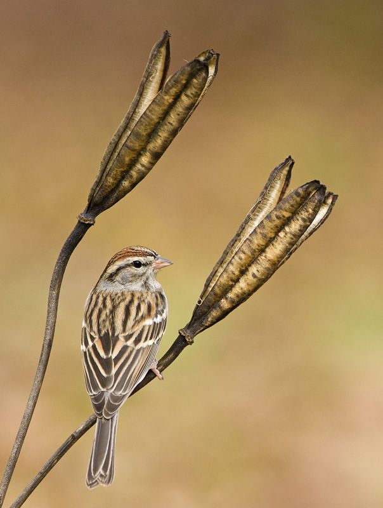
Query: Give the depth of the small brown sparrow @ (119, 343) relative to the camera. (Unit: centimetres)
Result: 43.0
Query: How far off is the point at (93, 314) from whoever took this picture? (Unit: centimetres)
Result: 44.1
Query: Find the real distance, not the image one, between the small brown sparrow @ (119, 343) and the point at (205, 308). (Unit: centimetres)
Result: 18.2
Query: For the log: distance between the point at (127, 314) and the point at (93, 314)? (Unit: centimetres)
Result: 2.0
